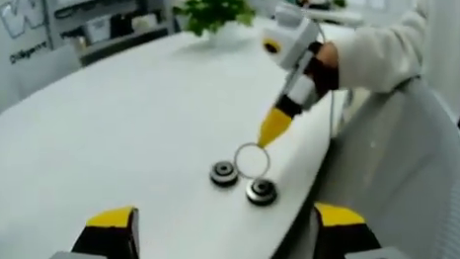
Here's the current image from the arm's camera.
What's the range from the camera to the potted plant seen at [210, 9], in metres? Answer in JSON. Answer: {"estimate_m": 0.833}
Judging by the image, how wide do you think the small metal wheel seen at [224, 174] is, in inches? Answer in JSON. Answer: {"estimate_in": 1.6}
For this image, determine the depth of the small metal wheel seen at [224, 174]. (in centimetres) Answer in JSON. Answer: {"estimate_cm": 29.6}
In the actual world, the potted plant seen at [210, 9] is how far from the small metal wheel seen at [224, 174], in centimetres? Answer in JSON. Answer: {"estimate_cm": 75.8}
